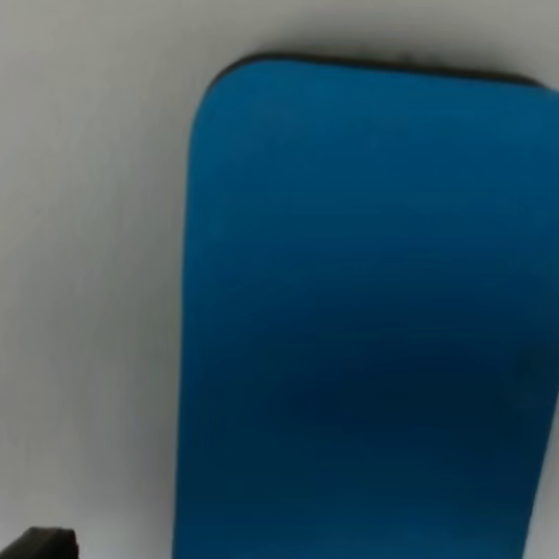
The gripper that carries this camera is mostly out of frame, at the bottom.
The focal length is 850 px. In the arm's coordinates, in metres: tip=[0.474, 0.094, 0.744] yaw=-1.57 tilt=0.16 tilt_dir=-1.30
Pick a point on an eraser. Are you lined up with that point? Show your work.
Eraser: pixel (380, 364)
Spot straight below the gripper: (337, 521)
Error right in the picture ≈ 0.006 m
Error up in the picture ≈ 0.025 m
Picture right, in the arm's axes = (cos(yaw), sin(yaw)) = (cos(-1.57), sin(-1.57)) = (0.001, -1.000)
Picture up, in the arm's axes = (-sin(yaw), cos(yaw)) = (1.000, 0.001)
Move = error right × picture right + error up × picture up = 0.006 × (0.001, -1.000) + 0.025 × (1.000, 0.001) = (0.025, -0.006) m
Goal = tip + move = (0.474, 0.094) + (0.025, -0.006) = (0.499, 0.088) m
Distance to move = √(0.025² + (-0.006)²) = 0.026 m
Lined up (within 0.02 m)? 0.026 ≥ 0.02, so no
